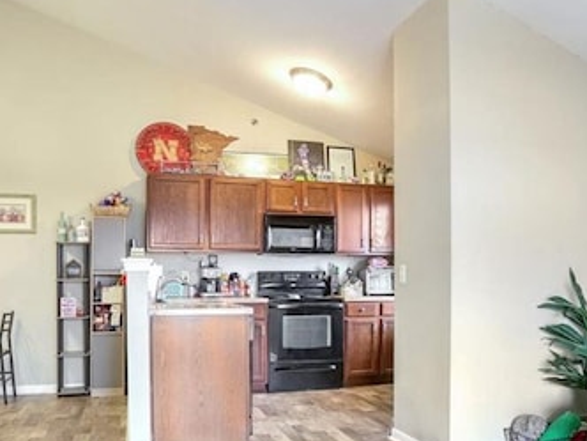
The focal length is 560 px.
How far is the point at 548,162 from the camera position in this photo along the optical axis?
11.6 ft

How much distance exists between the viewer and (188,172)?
569 cm

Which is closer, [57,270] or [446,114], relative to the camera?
[446,114]

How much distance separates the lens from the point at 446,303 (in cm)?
327

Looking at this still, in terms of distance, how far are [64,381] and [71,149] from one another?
7.50 ft

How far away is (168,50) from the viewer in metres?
5.72

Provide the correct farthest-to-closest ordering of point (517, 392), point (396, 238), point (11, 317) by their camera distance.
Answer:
point (11, 317) → point (396, 238) → point (517, 392)

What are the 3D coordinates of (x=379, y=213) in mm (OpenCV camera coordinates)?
(934, -62, 6067)

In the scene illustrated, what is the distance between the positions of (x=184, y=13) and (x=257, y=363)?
3174mm

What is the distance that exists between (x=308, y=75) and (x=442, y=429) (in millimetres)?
3175

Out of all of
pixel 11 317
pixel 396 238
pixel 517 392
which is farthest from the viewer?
pixel 11 317

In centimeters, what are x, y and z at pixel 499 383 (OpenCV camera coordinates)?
(126, 99, 329)

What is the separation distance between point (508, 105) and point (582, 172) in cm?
70

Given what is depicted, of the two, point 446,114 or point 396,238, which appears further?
point 396,238

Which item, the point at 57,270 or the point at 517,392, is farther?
the point at 57,270

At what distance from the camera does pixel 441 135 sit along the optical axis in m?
3.41

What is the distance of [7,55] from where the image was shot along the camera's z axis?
586cm

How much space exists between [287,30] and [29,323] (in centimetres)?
372

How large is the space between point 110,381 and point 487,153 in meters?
4.09

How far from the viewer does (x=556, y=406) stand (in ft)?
11.2

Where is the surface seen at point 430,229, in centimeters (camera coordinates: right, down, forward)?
(86, 6, 349)

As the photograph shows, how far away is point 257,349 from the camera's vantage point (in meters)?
5.47

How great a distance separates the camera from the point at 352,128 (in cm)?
583
